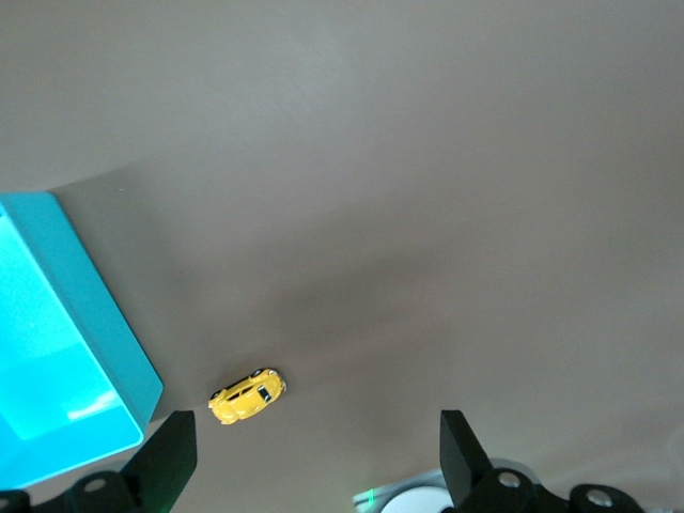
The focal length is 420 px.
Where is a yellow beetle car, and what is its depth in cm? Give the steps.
Pixel: (238, 401)
Edge pixels: (214, 414), (283, 377)
Size in the image = sqrt((283 - 214)**2 + (414 - 377)**2) = 78 px
Actual size ~ 10.5 cm
Depth = focal length * actual size / size in the image = 420 * 10.5 / 78 = 56.5 cm
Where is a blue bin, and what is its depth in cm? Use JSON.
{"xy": [79, 382], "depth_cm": 56.9}
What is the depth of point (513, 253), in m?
0.565
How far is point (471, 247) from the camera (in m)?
0.558
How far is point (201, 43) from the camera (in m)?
0.464
